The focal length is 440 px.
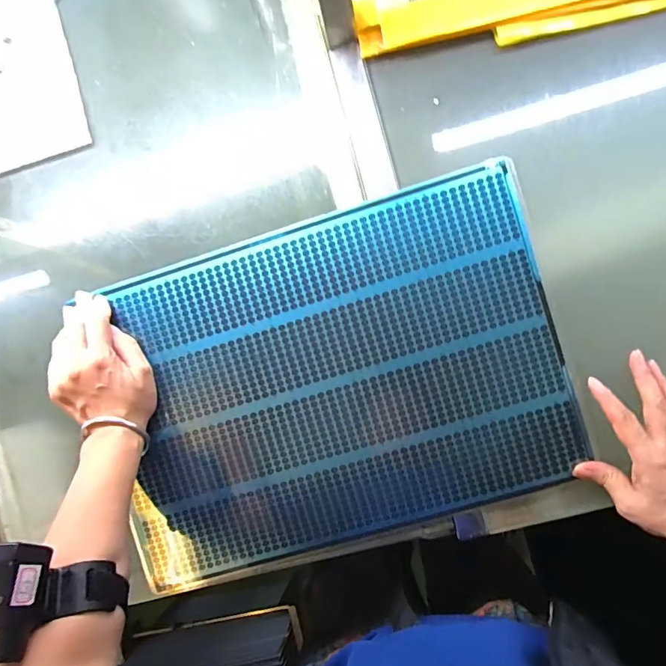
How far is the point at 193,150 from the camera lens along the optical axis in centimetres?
47.4

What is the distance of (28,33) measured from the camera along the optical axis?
19.83 inches

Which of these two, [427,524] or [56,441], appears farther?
[56,441]

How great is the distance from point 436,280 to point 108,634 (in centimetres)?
39.8

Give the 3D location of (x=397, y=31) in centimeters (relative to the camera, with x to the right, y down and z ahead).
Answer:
(6.4, -28.2, 44.1)

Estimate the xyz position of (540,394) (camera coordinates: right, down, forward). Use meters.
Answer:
(0.201, 0.061, 0.407)

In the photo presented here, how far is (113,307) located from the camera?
473 mm

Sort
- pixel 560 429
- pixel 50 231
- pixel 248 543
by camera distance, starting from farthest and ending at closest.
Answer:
1. pixel 50 231
2. pixel 248 543
3. pixel 560 429

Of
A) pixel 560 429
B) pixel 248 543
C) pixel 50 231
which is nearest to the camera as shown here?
pixel 560 429

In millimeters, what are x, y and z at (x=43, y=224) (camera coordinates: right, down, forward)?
(-300, -109, 498)

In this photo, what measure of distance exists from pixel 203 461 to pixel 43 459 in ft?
0.683

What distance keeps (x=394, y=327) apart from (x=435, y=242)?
0.299ft

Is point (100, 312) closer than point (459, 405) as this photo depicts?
No

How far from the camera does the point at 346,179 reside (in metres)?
0.452

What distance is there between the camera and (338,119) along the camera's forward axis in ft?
1.491

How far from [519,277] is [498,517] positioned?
0.236 metres

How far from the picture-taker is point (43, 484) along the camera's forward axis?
0.527 metres

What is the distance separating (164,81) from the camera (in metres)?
0.478

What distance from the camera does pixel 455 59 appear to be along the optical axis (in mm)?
444

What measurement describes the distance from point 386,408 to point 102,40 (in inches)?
18.27

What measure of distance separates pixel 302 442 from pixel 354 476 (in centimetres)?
6.2

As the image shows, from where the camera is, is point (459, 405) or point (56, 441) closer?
point (459, 405)

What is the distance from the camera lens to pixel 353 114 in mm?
452
